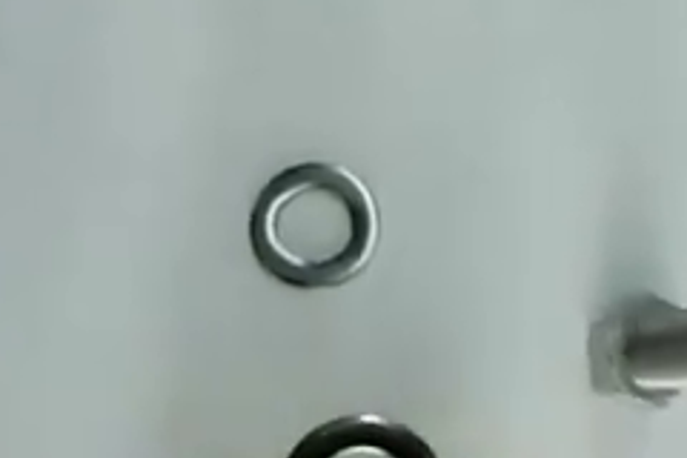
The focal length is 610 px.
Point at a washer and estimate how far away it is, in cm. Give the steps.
Position in the image: (310, 176)
Opposite edges: (250, 226), (376, 226)
Size in pixels = 376 − 250 = 126 px
True size ≈ 3.5 cm
Distance from the camera = focal length × true size / size in pixels = 610 × 3.5 / 126 = 16.9 cm
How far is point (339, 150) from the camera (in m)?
0.17
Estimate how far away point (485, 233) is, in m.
0.16
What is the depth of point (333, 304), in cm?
16.2
